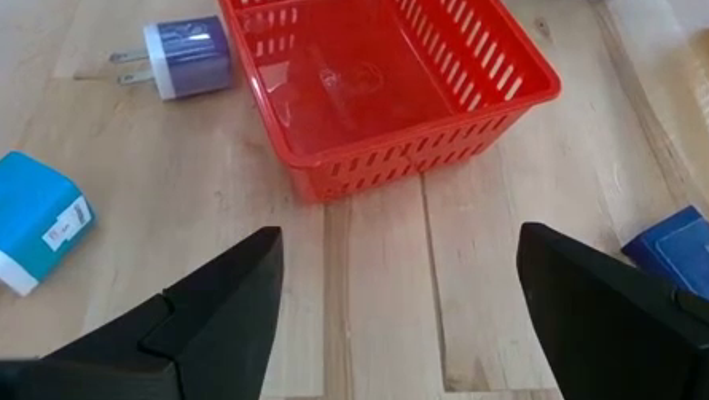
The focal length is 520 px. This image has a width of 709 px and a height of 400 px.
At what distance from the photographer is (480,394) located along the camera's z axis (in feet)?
0.64

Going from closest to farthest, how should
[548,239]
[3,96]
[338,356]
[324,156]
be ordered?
[548,239] → [324,156] → [338,356] → [3,96]

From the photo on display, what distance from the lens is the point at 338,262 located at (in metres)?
0.21

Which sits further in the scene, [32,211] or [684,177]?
[684,177]

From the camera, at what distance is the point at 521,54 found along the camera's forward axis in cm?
20.6

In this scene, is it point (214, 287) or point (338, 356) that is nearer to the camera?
point (214, 287)

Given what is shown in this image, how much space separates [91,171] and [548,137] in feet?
0.70

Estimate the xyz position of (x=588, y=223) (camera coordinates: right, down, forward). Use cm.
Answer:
(10.7, 1.1, 23.5)

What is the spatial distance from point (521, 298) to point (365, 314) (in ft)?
0.21

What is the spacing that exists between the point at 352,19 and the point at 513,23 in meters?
0.10

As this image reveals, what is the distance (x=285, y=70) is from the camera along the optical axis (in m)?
0.26

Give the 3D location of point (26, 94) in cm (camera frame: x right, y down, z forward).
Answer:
(-15.3, -4.9, 24.1)

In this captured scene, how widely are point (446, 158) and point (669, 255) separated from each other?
99mm

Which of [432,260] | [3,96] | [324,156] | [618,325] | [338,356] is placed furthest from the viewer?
[3,96]

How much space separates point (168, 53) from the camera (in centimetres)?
22.4

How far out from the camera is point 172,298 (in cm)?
7.6

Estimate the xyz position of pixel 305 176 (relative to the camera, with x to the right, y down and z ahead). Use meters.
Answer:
(-0.017, -0.009, 0.186)

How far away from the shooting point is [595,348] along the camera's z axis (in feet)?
0.26

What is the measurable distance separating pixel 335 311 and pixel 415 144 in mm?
71

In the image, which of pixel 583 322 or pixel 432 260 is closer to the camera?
pixel 583 322

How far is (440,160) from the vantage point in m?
0.23

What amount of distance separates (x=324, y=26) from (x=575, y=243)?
0.708ft

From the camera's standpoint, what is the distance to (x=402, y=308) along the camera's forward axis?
0.21 metres
